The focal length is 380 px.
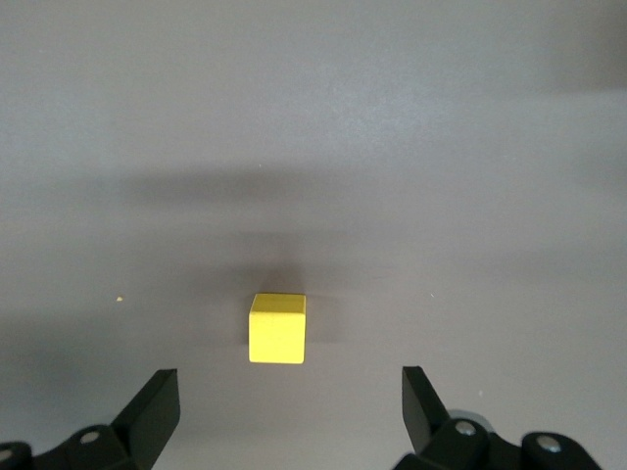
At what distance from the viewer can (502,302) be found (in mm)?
376

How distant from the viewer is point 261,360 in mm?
340

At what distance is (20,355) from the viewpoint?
39.1cm

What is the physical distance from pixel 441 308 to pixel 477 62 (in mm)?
229

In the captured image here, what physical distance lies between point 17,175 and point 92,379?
0.22 meters

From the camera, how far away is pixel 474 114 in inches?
13.12

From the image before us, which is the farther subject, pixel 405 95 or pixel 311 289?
pixel 311 289

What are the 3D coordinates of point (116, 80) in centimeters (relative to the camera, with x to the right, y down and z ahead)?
(-17.4, -13.6, 32.7)

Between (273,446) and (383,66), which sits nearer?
(383,66)

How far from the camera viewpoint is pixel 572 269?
1.207ft

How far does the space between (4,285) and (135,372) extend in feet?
0.51

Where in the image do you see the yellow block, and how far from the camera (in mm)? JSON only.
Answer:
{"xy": [276, 330], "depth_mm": 331}

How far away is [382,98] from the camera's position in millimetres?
330

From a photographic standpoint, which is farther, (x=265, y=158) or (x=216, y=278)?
(x=216, y=278)

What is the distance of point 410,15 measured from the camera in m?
0.31

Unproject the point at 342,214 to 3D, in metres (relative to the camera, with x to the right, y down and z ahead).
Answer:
(0.025, -0.020, 0.356)

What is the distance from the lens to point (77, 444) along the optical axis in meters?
0.10

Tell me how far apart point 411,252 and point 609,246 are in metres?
0.19
